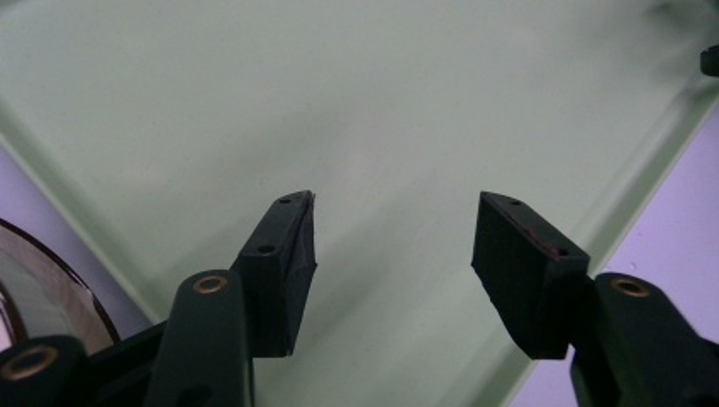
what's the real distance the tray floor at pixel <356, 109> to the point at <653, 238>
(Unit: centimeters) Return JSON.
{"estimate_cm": 16}
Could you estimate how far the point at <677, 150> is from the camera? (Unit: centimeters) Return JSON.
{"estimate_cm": 20}
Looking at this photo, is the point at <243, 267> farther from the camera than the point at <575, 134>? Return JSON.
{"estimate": false}
